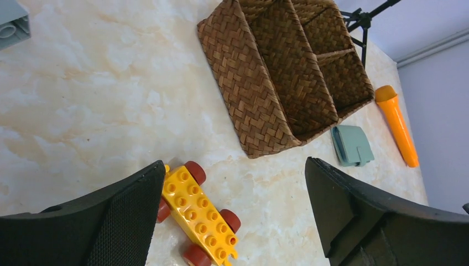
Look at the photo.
Along the image's vertical axis, the yellow toy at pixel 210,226 is displaced from the woven basket at pixel 261,75 in this direction: down.
With respect to the yellow toy, the fingertips show up on the right side of the frame.
Direction to move the gripper sideways, away from the woven basket at pixel 261,75: left.
